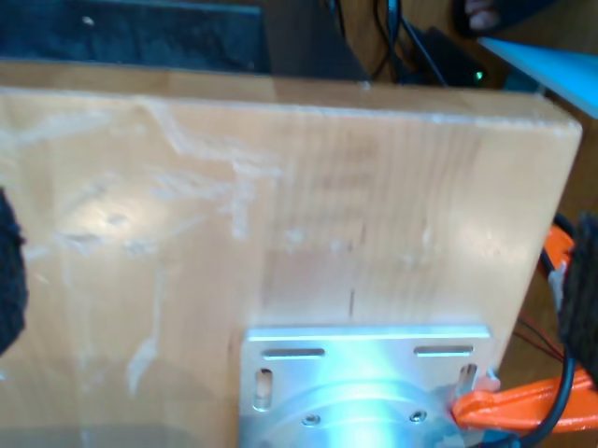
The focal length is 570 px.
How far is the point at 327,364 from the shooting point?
0.29m

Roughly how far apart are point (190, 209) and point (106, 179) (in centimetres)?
3.7

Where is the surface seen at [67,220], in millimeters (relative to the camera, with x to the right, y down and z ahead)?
(-104, -1, 251)

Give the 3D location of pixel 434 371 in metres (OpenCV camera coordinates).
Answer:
(0.069, 0.080, 0.306)

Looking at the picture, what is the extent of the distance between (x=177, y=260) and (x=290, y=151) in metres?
0.07

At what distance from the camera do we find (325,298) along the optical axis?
0.28 m

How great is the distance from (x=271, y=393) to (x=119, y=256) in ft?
0.35

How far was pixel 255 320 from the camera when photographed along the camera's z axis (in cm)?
28.7

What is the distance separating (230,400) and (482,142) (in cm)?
18.9

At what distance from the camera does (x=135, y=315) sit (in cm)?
27.9

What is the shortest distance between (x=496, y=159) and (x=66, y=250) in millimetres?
197

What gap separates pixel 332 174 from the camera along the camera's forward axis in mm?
254

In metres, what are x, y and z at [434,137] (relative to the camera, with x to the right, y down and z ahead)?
(0.057, -0.037, 0.250)

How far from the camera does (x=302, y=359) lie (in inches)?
11.51

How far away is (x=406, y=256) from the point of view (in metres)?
0.28

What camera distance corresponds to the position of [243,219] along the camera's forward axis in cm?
26.0

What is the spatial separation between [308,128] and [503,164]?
0.296 feet

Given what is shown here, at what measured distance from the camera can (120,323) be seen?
0.28 metres
